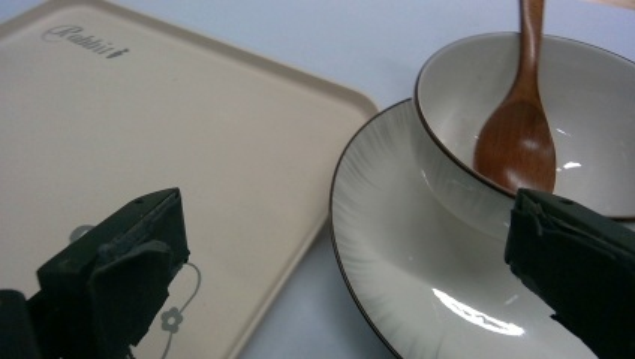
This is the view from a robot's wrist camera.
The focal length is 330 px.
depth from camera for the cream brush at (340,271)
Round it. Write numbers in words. No cream brush in this image.
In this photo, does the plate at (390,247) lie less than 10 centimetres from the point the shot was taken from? No.
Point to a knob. Not in view.
